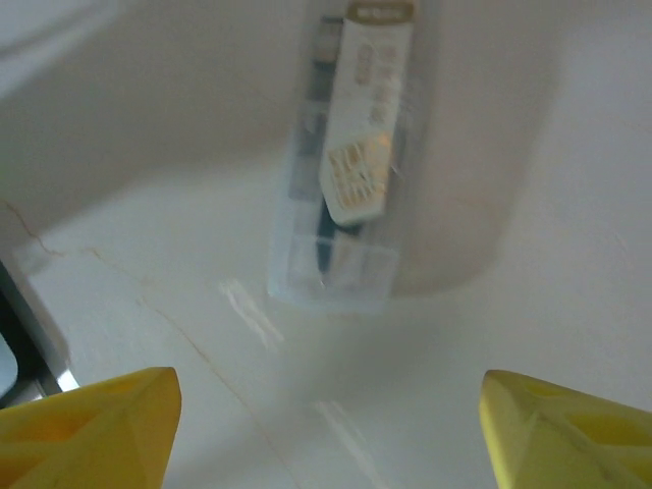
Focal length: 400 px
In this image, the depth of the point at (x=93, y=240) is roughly 17.1 cm.
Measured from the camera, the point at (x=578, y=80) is 13.2 cm away.
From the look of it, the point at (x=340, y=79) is 13.0 cm from the camera.
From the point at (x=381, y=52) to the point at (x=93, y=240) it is 13.9 cm.
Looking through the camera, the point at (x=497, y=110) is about 13.8 cm away.
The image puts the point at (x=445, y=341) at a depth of 13.8 cm.
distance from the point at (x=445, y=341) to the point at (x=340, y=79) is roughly 9.5 cm
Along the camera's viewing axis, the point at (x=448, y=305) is 13.9 cm out.
